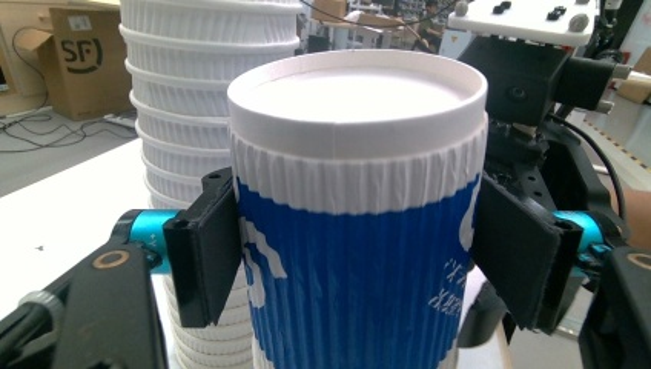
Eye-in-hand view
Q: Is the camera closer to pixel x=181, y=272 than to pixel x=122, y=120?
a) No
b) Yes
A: b
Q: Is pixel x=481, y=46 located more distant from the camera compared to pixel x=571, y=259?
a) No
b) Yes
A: b
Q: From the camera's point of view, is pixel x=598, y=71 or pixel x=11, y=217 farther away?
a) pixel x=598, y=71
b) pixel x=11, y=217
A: b
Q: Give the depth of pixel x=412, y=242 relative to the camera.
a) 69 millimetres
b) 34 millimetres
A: a
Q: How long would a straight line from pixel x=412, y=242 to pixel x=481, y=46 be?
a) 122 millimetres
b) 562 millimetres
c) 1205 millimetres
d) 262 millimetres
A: a
